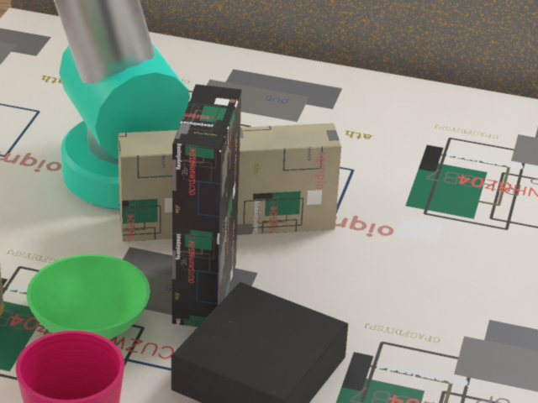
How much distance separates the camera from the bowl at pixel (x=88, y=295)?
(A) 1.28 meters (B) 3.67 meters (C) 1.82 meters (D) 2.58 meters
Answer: A
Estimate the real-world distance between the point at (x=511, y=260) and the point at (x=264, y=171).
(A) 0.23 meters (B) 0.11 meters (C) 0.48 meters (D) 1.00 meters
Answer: A
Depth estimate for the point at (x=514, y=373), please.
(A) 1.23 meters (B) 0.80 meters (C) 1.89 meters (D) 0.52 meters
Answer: A
